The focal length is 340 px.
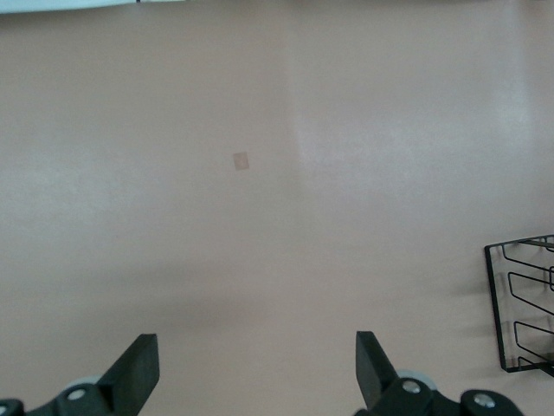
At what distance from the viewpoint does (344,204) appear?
58.4cm

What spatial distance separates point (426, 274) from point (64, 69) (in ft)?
2.373

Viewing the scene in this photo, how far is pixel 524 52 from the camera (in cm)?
58.1

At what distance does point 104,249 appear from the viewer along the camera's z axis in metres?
0.582

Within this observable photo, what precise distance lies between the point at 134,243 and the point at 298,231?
286 millimetres

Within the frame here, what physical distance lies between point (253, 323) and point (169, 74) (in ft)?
1.495

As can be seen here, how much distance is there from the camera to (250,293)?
586 millimetres

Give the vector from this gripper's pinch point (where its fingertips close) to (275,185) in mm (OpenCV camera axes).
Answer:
(3, -107, 418)

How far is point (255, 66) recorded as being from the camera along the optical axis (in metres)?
0.578

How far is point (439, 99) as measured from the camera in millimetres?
582

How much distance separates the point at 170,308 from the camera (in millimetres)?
585

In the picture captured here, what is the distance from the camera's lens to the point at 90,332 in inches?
23.02

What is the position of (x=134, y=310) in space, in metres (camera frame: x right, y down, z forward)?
(-0.254, 0.173, 0.585)

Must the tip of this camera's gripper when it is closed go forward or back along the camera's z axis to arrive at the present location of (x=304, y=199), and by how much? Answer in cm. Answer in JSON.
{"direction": "forward", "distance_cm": 41.9}

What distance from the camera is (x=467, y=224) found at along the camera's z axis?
586mm

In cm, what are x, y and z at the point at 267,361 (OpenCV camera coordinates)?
(-2.1, 26.4, 58.8)

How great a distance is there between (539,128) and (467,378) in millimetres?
458

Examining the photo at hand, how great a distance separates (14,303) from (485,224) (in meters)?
0.839

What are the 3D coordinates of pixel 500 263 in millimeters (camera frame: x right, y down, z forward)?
(390, 90, 587)

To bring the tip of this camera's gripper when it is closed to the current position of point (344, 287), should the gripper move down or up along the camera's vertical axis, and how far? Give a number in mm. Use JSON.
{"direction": "down", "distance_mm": 70}

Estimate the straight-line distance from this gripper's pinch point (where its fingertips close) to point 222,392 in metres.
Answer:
0.503

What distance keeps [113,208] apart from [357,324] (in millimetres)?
472
